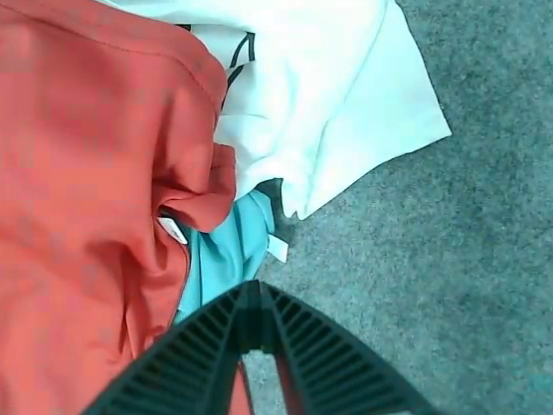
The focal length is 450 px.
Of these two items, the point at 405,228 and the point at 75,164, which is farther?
the point at 405,228

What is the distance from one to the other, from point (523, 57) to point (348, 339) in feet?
0.704

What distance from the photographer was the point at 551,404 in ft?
0.839

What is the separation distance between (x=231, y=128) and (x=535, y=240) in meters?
0.179

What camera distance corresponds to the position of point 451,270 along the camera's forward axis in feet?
0.827

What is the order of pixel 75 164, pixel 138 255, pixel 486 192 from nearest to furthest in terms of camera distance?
pixel 75 164
pixel 138 255
pixel 486 192

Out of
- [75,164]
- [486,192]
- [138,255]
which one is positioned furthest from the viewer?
[486,192]

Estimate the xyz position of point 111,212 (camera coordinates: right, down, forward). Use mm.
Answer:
(-66, 2, 182)

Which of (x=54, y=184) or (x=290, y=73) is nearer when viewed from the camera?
(x=54, y=184)

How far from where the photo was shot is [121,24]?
193 mm

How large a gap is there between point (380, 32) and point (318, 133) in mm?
62

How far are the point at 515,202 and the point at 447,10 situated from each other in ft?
0.363

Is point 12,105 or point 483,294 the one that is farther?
point 483,294

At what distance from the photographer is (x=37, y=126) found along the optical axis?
0.175 metres

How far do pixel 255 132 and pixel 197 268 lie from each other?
0.251 ft

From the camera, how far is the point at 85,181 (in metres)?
0.176

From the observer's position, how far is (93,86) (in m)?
0.181

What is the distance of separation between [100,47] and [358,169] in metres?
0.137

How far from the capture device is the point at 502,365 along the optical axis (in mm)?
255

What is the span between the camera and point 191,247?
9.07 inches

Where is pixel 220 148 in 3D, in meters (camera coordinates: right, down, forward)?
(-0.028, -0.029, 0.226)

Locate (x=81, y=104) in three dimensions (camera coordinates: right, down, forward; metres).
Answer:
(-0.075, -0.039, 0.177)

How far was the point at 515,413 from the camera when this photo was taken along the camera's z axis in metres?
0.257
